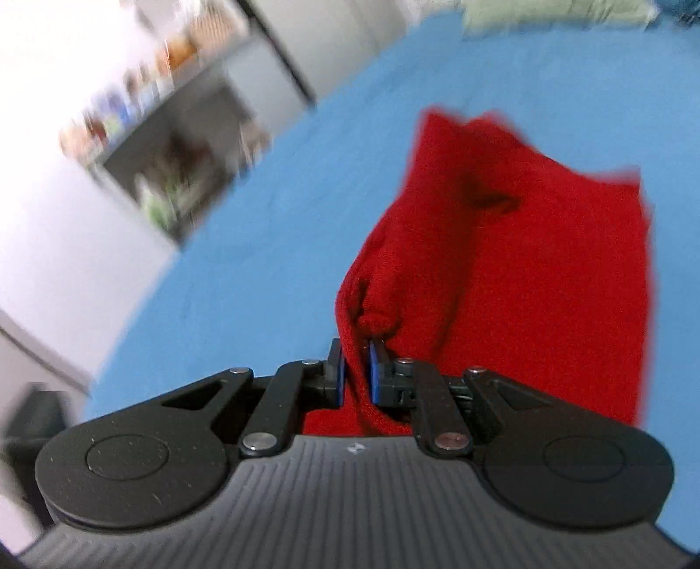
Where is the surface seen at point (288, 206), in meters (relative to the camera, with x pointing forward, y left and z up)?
(0.505, 0.105, 0.109)

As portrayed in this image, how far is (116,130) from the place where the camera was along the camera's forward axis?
85.9 cm

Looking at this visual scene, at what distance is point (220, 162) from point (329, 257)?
88.1cm

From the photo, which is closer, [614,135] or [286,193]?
[614,135]

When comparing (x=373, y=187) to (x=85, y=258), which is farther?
(x=85, y=258)

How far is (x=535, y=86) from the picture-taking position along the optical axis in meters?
0.432

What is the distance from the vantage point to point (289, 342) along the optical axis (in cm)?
32.5

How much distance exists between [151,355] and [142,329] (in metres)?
0.100

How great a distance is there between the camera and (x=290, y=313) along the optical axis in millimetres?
352

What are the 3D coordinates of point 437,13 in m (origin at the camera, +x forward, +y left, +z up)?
(1.045, -0.361, 1.142)

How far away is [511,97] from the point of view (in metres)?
0.440

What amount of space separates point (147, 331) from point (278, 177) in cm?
37.8

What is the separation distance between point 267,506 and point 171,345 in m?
0.464

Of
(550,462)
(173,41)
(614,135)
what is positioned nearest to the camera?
(550,462)

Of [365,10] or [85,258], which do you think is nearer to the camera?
[85,258]

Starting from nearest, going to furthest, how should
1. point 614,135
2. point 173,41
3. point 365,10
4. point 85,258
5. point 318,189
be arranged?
point 614,135 → point 318,189 → point 173,41 → point 85,258 → point 365,10

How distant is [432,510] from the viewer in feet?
0.133

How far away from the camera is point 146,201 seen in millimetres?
984

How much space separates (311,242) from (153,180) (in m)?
0.928

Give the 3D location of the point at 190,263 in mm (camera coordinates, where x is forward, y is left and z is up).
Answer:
(542, 302, 20)

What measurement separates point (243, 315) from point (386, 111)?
0.475m

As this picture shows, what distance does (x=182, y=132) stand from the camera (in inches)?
36.99

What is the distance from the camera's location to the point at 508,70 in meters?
0.517
